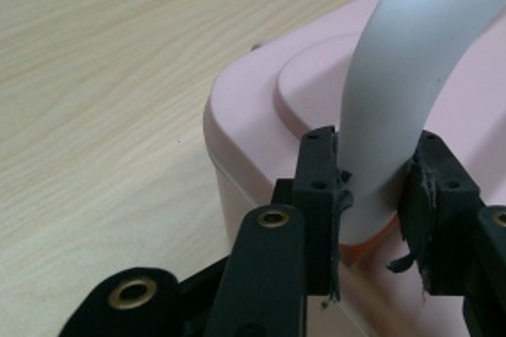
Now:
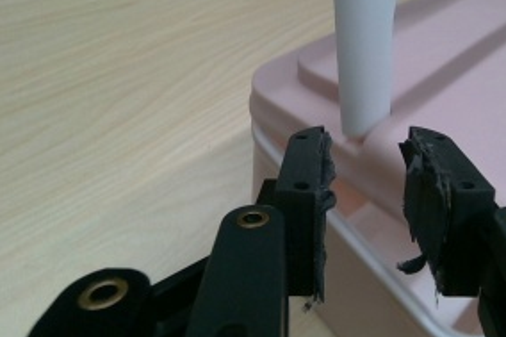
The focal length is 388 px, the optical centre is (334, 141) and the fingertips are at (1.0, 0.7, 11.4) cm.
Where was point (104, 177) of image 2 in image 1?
[53, 181]
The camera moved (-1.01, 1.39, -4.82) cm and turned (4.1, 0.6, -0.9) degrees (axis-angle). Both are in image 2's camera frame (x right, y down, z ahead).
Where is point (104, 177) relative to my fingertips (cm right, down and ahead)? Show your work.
Same point in image 1: (53, 181)
Lens distortion: small
With the camera's turn undone = (53, 181) rotated by (-4.1, -0.6, 0.9) degrees = (43, 205)
Shift in x = 43 - 104 = -61 px
Pixels from centre = 43 - 334 = -291 px
Depth = (focal length * move right - pixels from centre * move ahead) / shift = (388 * (-1.01) - (-291) * (-4.82)) / (-61) = (-391.88 - 1402.62) / (-61) = -1794.5 / (-61) = 29.4 cm
Right of the camera: about -17.7 cm
Down from the camera: about 2.8 cm
From the fingertips = (right, down, depth) - fingertips = (-17.7, 2.8, 29.4) - (1.0, 0.7, 11.4) = (-18.7, 2.1, 18.0) cm
Between the fingers? no
